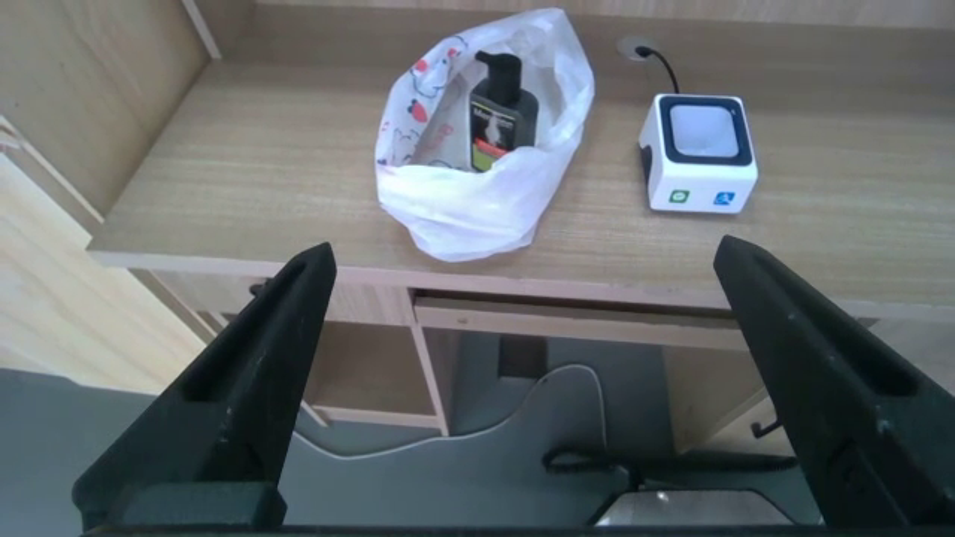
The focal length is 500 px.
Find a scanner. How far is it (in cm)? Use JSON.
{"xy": [702, 142], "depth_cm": 49.1}
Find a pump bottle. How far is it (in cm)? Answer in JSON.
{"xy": [500, 111], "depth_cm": 46.4}
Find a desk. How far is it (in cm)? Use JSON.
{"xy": [269, 164], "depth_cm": 55.7}
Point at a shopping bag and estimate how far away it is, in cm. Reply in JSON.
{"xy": [464, 224], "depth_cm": 44.2}
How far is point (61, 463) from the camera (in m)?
1.069
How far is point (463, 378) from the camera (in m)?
1.162
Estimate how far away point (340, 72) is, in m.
0.652
